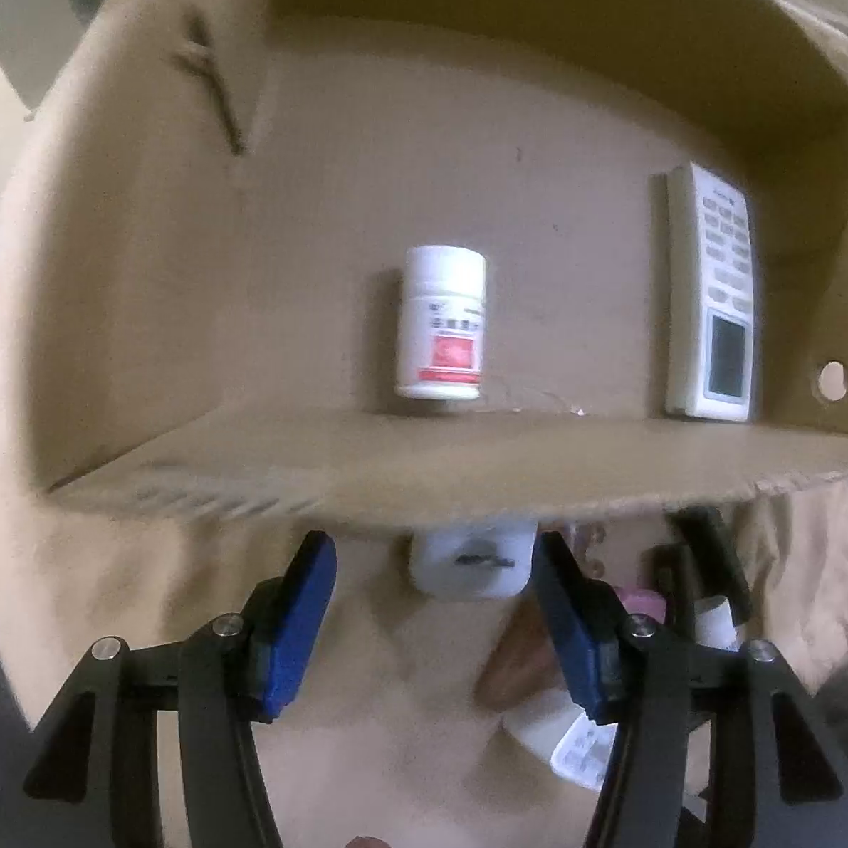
Which side of the white remote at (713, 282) would I tap, left or right as seen in the image, to move it farther from the small white pill bottle at (444, 279)?
left
If motion from the white remote's position to the white charger block at (456, 564)'s position continued one more equal step, would it end up to the right or left of the white charger block at (456, 564)?
left
When a scanner sweeps this picture from top to bottom, does it reach the white charger block at (456, 564) later than the white remote?
yes
